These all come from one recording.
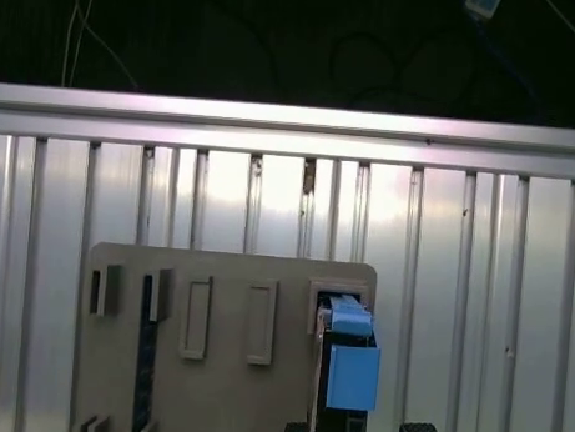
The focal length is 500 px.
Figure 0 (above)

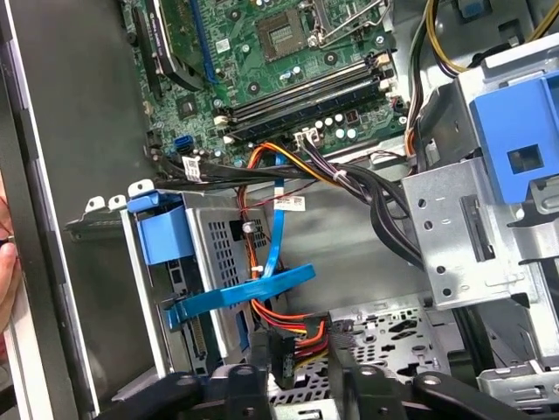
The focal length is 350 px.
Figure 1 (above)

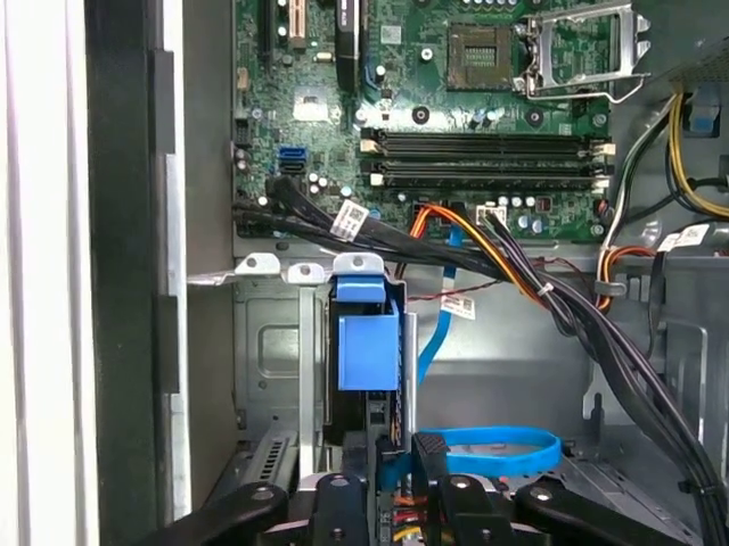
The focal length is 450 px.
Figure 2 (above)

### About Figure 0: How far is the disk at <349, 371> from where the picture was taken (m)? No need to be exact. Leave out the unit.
0.20

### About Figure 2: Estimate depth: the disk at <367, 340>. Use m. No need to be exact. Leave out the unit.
0.16

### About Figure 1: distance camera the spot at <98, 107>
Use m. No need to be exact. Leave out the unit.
0.30

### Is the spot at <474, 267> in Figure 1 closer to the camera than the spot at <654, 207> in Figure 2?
yes

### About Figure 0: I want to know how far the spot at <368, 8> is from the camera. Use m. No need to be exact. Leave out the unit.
1.23

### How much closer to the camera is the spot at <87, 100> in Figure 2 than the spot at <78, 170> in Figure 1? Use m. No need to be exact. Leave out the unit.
0.12

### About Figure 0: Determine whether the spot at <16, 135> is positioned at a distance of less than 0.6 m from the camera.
yes

